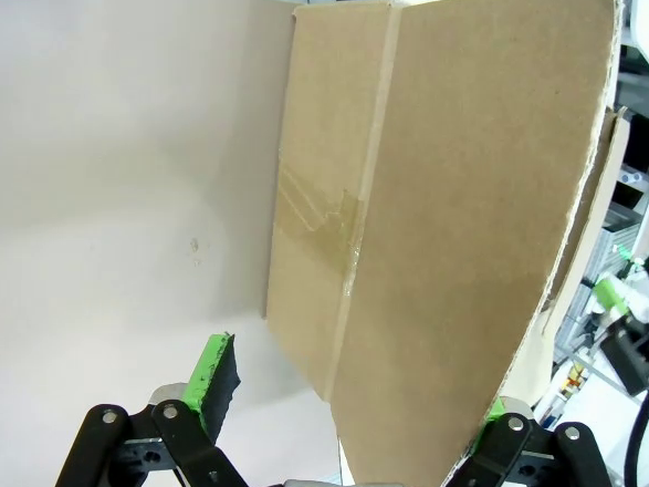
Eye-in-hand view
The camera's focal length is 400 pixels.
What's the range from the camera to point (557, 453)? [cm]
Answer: 8.0 centimeters
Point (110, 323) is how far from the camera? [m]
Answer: 0.262 meters
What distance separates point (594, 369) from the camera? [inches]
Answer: 58.7 inches
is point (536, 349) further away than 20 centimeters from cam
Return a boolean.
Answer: true
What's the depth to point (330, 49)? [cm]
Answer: 20.5 centimeters
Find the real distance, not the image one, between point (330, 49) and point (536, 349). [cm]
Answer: 41.3 centimeters
